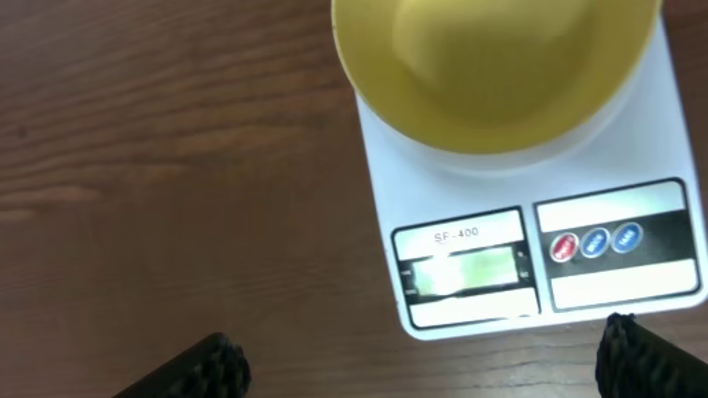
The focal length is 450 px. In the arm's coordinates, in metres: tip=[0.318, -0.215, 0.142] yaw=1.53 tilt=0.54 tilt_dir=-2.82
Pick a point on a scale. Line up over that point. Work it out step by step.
Scale: pixel (546, 235)
Going straight down, the gripper lands at: (471, 277)
Error right in the image ≈ 0.036 m
Error up in the image ≈ 0.021 m
Image right, in the arm's axes = (cos(yaw), sin(yaw)) = (cos(1.53), sin(1.53)) = (0.041, 0.999)
Image up, in the arm's axes = (-sin(yaw), cos(yaw)) = (-0.999, 0.041)
Move = error right × image right + error up × image up = 0.036 × (0.041, 0.999) + 0.021 × (-0.999, 0.041) = (-0.020, 0.037) m
Target = tip + move = (0.318, -0.215) + (-0.020, 0.037) = (0.298, -0.178) m
Distance to move = √((-0.020)² + 0.037²) = 0.042 m
Lined up before the move (within 0.02 m)? 0.042 ≥ 0.02, so no
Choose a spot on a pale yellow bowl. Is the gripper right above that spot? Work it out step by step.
Pale yellow bowl: pixel (491, 36)
Going straight down, the gripper lands at: (471, 277)
Error right in the image ≈ 0.012 m
Error up in the image ≈ 0.111 m
Image right, in the arm's axes = (cos(yaw), sin(yaw)) = (cos(1.53), sin(1.53)) = (0.041, 0.999)
Image up, in the arm's axes = (-sin(yaw), cos(yaw)) = (-0.999, 0.041)
Move = error right × image right + error up × image up = 0.012 × (0.041, 0.999) + 0.111 × (-0.999, 0.041) = (-0.110, 0.017) m
Target = tip + move = (0.318, -0.215) + (-0.110, 0.017) = (0.208, -0.198) m
Distance to move = √((-0.110)² + 0.017²) = 0.111 m
Lined up (within 0.02 m)? 0.111 ≥ 0.02, so no
